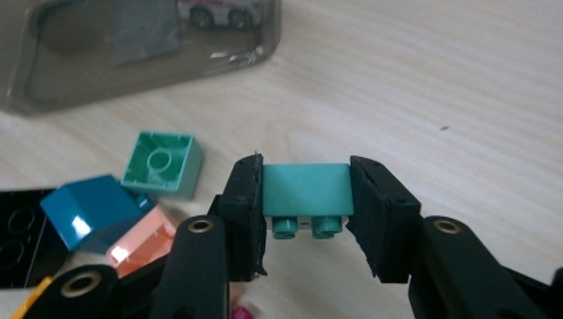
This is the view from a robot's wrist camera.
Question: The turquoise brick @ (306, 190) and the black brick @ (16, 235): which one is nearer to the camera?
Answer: the turquoise brick

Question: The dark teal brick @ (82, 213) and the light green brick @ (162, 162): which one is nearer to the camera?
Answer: the dark teal brick

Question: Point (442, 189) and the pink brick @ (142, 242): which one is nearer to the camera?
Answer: the pink brick @ (142, 242)

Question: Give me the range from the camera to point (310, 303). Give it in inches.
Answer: 5.5 inches

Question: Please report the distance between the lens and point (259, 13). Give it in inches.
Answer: 8.0 inches

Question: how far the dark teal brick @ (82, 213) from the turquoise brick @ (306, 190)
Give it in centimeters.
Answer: 10.8 centimeters

